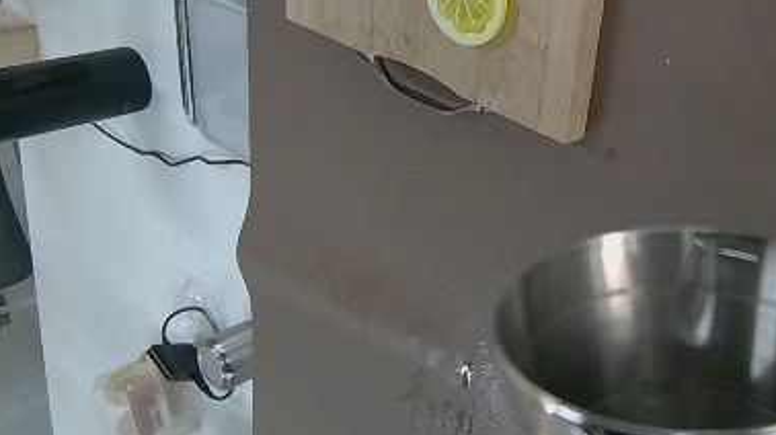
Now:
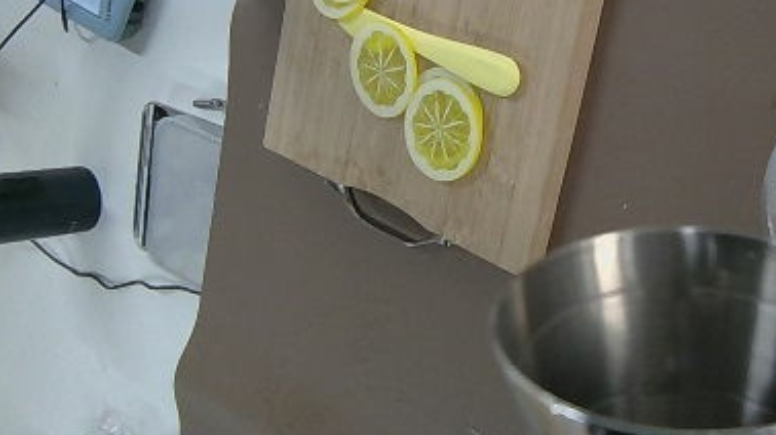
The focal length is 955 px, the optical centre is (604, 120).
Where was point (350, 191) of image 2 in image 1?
[379, 61]
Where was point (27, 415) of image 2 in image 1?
[117, 288]
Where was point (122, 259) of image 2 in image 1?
[179, 136]
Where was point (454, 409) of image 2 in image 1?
[510, 276]
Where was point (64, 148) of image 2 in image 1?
[106, 29]
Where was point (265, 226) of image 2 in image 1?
[303, 101]
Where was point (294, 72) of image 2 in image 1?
out of view
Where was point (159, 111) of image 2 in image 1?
out of view
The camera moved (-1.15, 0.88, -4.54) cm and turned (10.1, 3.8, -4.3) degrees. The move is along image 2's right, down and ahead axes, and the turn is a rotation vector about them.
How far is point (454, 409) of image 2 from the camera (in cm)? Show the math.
Match in image 1: (510, 276)
Lens distortion: small
Corrected for the turn = (510, 276) rotated by (-10.1, -3.8, 4.3) degrees = (421, 448)
Disparity in y = 448 − 409 = 39 px
Pixels from centre = 448 − 120 = 328 px
Depth = (focal length × move down − pixels from centre × move ahead) ÷ disparity = (955 × 0.88 − 328 × (-4.54)) ÷ 39 = (840.4 − (-1489.12)) ÷ 39 = 2329.52 ÷ 39 = 59.7 cm
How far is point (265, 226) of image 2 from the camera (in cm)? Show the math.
Match in image 1: (303, 101)
Lens distortion: small
Corrected for the turn = (303, 101) rotated by (-10.1, -3.8, 4.3) degrees = (224, 246)
Disparity in x = 224 − 265 = -41 px
Pixels from centre = 224 − 604 = -380 px
Depth = (focal length × move right − pixels from centre × move ahead) ÷ disparity = (955 × (-1.15) − (-380) × (-4.54)) ÷ (-41) = (-1098.25 − 1725.2) ÷ (-41) = -2823.45 ÷ (-41) = 68.9 cm
